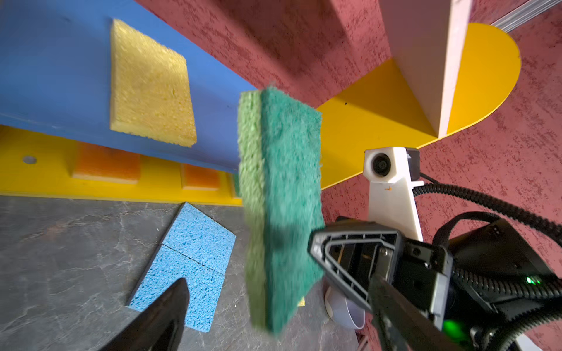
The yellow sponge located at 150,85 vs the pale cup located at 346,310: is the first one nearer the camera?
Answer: yes
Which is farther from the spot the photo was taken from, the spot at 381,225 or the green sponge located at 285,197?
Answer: the spot at 381,225
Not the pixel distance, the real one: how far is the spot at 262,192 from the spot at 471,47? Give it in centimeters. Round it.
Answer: 49 cm
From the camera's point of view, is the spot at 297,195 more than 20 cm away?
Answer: no
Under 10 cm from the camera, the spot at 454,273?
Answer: no
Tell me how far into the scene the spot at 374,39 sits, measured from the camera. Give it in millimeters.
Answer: 540 mm
